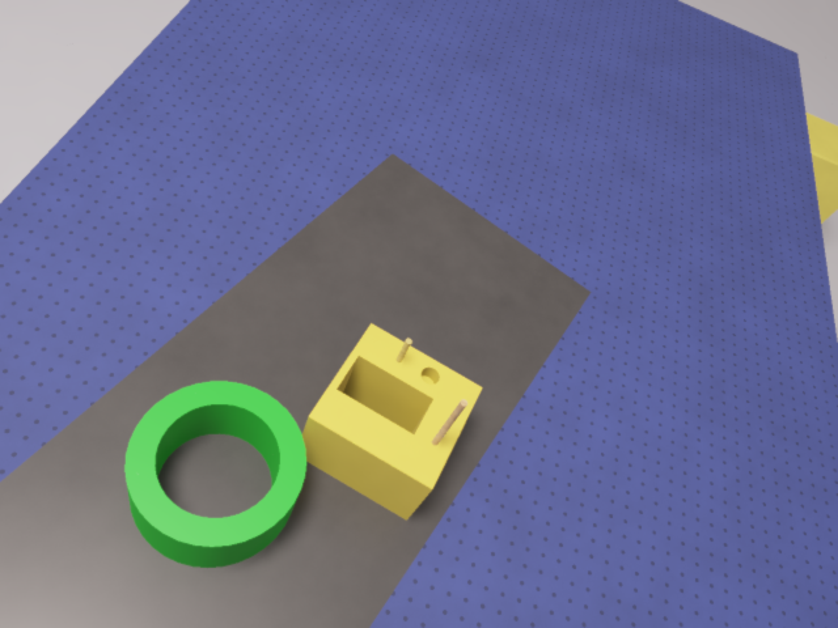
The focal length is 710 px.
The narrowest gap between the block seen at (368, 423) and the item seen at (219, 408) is 4mm.
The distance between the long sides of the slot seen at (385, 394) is 32mm.
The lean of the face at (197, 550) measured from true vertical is 2 deg.
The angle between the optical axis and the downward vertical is 38 deg.
